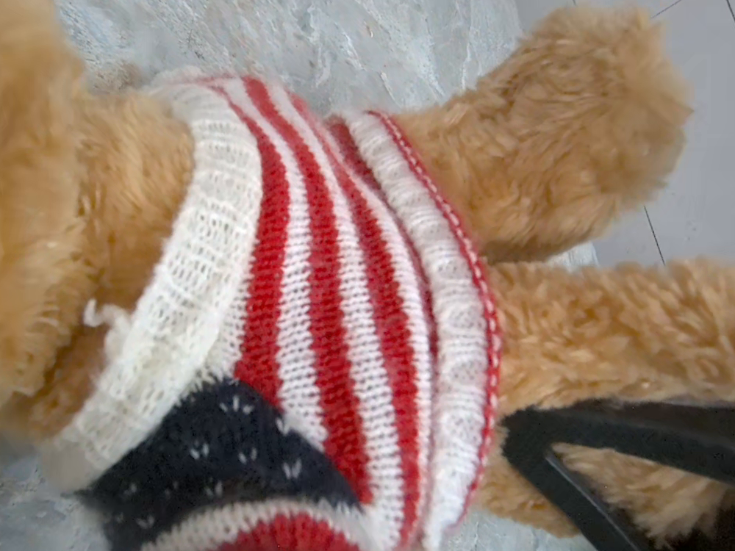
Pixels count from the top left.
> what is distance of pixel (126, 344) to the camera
8.2 centimetres
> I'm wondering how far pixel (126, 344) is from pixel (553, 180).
12.7 centimetres
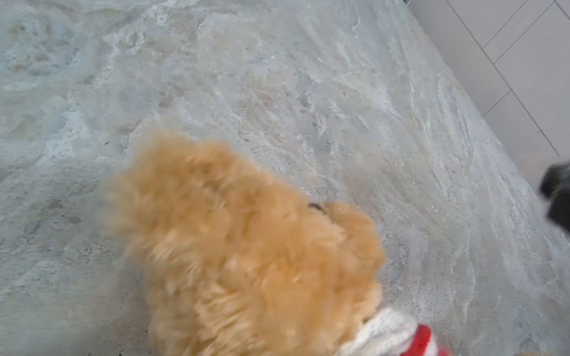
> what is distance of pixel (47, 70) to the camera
28.2 centimetres
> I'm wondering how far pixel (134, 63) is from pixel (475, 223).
39.0 centimetres
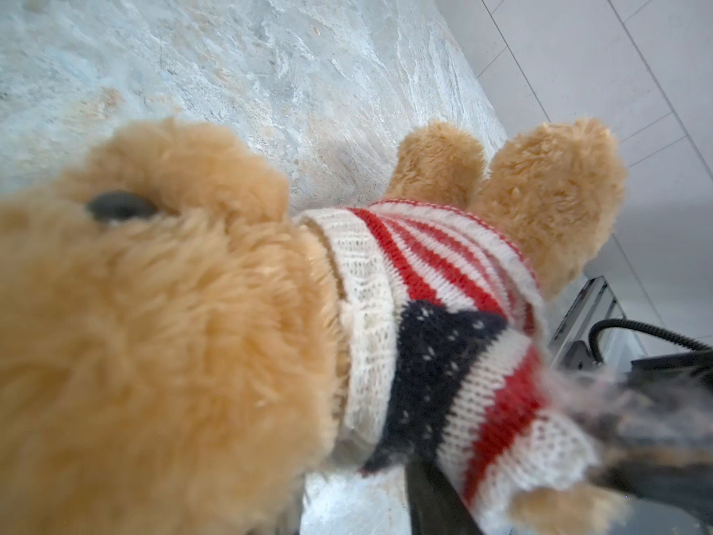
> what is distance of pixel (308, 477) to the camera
16.2 centimetres
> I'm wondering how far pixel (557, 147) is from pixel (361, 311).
12.4 centimetres
